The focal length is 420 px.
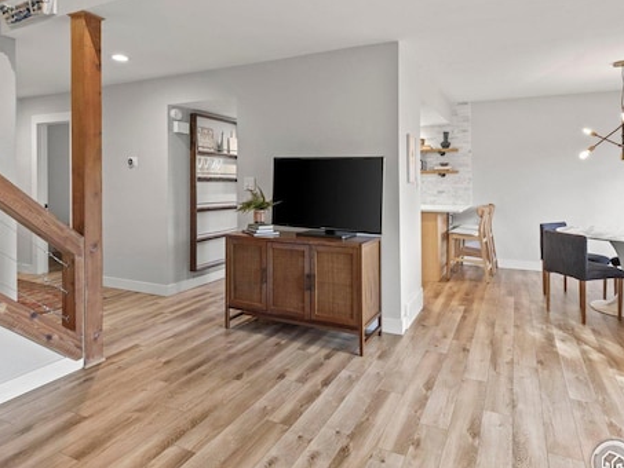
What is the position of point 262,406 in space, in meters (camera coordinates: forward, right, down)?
(2.48, -0.28, 0.99)

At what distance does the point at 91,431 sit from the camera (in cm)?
225

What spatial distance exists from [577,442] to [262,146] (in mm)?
3313

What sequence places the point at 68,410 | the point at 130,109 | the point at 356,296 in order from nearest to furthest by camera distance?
1. the point at 68,410
2. the point at 356,296
3. the point at 130,109

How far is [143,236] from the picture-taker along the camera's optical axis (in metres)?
5.00

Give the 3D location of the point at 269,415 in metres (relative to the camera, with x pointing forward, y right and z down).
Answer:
(2.39, -0.24, 1.00)

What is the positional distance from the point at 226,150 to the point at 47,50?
8.02 feet

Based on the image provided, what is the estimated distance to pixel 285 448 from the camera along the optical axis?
208 centimetres

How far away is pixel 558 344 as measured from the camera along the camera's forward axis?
10.9 feet

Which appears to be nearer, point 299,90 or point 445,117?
point 299,90

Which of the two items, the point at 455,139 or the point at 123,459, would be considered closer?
the point at 123,459

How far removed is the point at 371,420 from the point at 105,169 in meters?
4.46

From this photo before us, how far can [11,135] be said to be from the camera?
3.06 meters

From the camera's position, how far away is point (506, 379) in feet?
9.05

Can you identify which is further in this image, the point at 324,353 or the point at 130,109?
the point at 130,109

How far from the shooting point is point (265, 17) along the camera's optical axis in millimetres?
2964

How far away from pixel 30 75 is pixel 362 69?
365cm

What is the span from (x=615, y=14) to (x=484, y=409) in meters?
2.90

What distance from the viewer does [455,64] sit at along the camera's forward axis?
4219mm

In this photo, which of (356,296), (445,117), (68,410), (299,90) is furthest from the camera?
(445,117)

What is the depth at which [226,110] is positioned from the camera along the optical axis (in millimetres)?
5339

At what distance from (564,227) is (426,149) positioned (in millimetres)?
2449

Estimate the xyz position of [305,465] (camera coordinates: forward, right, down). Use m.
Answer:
(1.95, -0.03, 1.05)
